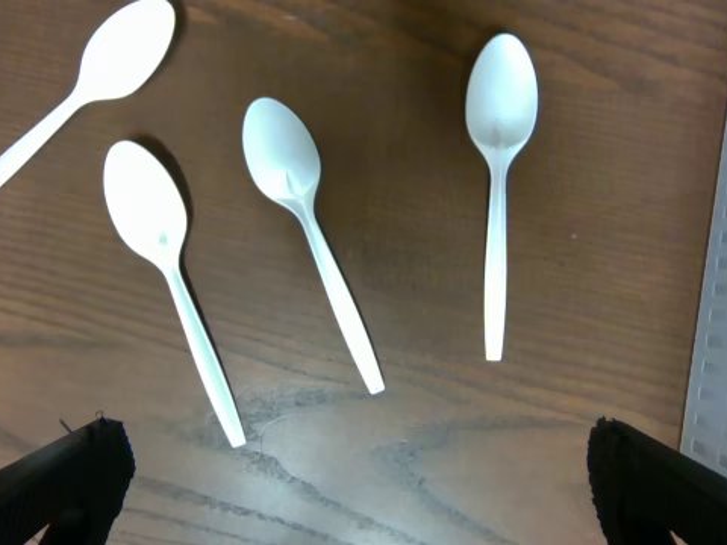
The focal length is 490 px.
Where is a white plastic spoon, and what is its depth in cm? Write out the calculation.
Position in the image: (503, 85)
Edge pixels: (501, 34), (501, 351)
Span in pixels = 351 - 34 = 317 px
Physical span: about 16.6 cm
Depth = focal length * physical span / span in pixels = 490 * 16.6 / 317 = 25.7 cm
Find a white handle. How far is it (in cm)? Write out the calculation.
Position in the image: (200, 342)
Edge pixels: (171, 272), (239, 445)
Span in pixels = sqrt((239 - 171)^2 + (445 - 272)^2) = 186 px
Physical span: about 9.9 cm
Depth = focal length * physical span / span in pixels = 490 * 9.9 / 186 = 26.1 cm
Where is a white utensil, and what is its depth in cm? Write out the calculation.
Position in the image: (277, 141)
Edge pixels: (257, 100), (381, 389)
Span in pixels = sqrt((381 - 257)^2 + (389 - 100)^2) = 314 px
Physical span: about 16.9 cm
Depth = focal length * physical span / span in pixels = 490 * 16.9 / 314 = 26.4 cm
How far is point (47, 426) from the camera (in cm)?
26.2
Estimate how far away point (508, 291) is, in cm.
26.4
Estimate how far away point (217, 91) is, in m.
0.265
